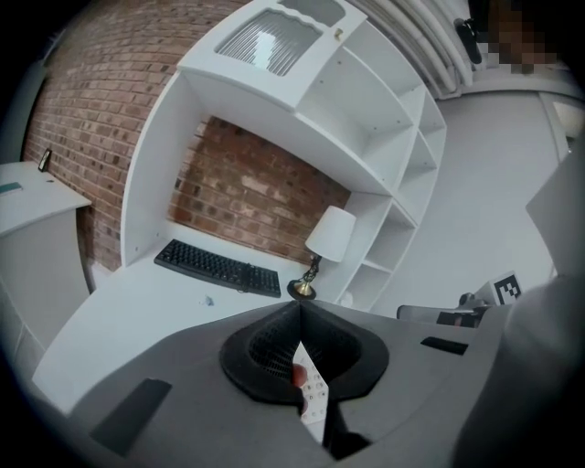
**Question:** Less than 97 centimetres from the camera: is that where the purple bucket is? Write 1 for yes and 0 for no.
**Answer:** I don't see any purple bucket in this image.

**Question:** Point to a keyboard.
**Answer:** (218,268)

